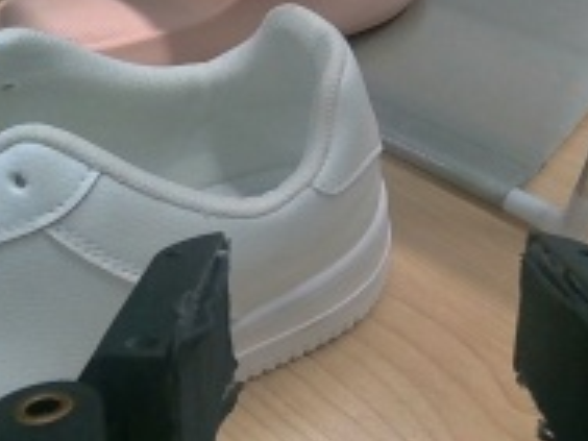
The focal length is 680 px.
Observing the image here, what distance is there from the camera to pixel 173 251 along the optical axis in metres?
0.10

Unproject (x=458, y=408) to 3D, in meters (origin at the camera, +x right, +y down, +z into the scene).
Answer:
(0.055, 0.063, 0.224)

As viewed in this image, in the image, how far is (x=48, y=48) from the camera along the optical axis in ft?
0.65

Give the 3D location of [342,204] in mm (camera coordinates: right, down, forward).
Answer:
(15, -5, 205)

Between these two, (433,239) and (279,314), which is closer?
(279,314)

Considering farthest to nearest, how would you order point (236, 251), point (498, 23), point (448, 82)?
point (498, 23)
point (448, 82)
point (236, 251)

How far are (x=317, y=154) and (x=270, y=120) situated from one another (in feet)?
0.15

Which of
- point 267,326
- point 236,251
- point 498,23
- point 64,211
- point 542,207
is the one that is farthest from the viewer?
point 498,23

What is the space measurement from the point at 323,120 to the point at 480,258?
0.11 m

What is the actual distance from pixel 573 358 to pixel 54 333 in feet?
0.44

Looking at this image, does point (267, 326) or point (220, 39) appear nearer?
point (267, 326)

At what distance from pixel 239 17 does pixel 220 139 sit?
133 mm

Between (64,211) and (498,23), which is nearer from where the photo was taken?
(64,211)

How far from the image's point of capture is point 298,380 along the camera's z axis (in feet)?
0.77

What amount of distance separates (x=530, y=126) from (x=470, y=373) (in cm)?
14.0

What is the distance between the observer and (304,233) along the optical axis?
199 mm

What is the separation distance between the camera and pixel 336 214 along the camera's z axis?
20.4 cm

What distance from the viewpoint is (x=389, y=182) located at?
0.30 meters

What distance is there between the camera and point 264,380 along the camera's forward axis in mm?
235

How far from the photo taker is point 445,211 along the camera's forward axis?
0.945ft

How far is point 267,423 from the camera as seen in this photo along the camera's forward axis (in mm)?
224

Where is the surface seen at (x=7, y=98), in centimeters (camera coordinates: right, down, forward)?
(-8.2, -3.5, 20.0)

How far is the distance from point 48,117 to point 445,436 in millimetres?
160
